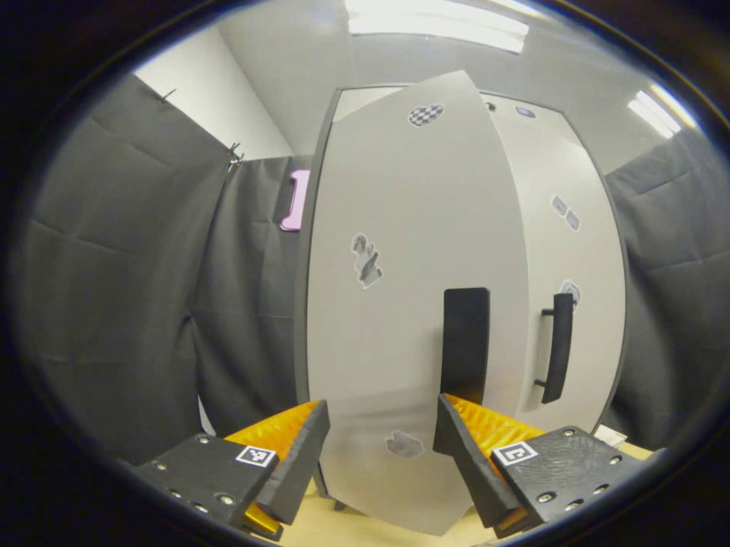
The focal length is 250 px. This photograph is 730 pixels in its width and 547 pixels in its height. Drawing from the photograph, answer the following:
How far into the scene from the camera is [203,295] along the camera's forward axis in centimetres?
86.2

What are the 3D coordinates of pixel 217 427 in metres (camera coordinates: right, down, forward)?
(-0.689, 0.774, 0.728)

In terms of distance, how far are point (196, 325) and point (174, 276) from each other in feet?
0.802

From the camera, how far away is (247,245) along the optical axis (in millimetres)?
949

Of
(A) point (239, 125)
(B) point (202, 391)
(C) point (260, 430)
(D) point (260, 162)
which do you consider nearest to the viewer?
(C) point (260, 430)

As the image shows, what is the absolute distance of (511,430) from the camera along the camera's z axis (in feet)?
0.257

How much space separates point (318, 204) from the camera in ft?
1.163

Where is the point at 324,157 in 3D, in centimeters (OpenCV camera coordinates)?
(-7.5, -23.1, 38.0)

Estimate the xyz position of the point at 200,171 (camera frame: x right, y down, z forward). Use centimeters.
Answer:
(-82.0, -56.7, 89.2)

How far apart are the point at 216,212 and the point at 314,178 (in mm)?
912

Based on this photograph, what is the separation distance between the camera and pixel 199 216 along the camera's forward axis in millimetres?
908

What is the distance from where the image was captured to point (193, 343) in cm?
79.0

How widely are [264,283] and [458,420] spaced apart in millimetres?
917

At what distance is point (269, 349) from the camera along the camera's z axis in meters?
0.832

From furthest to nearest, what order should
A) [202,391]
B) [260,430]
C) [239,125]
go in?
[239,125], [202,391], [260,430]

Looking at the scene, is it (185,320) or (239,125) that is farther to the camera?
(239,125)

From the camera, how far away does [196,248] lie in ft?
2.908

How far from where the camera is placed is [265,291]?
890 mm

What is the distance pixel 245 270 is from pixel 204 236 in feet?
1.025

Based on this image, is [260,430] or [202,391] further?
[202,391]

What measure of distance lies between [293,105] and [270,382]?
3084 millimetres

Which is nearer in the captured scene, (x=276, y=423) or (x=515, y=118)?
(x=276, y=423)

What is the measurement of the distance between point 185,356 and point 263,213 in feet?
2.574
